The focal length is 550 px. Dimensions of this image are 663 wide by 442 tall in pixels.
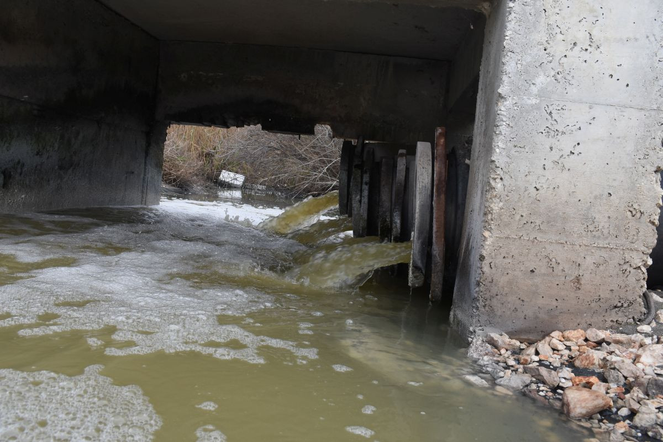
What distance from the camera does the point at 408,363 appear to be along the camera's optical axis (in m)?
2.57

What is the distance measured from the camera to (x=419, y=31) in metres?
5.92

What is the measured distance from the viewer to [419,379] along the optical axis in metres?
2.36

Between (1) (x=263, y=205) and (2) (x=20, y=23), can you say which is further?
(1) (x=263, y=205)

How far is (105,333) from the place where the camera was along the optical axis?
2.42m

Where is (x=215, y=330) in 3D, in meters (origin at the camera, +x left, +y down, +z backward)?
(0.57, 0.53, -2.67)

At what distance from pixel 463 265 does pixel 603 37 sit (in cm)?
148

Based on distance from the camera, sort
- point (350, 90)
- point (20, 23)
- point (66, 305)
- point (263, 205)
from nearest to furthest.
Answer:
point (66, 305), point (20, 23), point (350, 90), point (263, 205)

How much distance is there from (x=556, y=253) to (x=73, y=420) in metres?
2.42

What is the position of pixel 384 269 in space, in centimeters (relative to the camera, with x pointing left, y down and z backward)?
(-50, 45, -519)

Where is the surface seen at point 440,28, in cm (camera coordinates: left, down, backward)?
(-113, -201, -573)

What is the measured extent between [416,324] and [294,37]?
442 cm

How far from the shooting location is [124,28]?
6.73 metres

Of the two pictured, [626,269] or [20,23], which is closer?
[626,269]

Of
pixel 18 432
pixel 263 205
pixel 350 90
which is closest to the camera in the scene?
pixel 18 432

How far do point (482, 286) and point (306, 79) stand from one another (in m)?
4.93

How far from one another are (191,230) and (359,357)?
4256 mm

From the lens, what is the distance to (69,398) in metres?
1.79

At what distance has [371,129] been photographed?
7.34 meters

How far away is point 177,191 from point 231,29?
27.1 ft

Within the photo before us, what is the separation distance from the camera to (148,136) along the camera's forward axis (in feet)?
25.9

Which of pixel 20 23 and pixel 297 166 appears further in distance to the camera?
pixel 297 166

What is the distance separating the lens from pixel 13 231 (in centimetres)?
454
